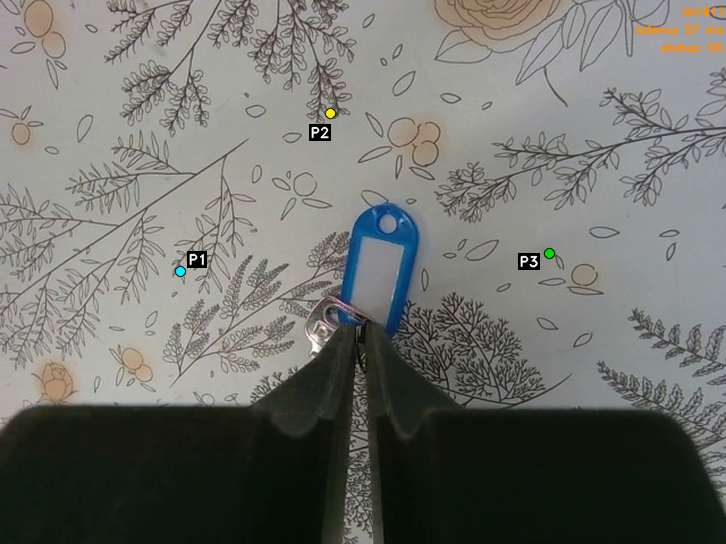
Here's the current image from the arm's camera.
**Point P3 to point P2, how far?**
About 82 millimeters, straight-line.

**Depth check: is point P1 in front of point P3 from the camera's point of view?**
No.

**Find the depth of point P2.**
I'd say 143 millimeters.

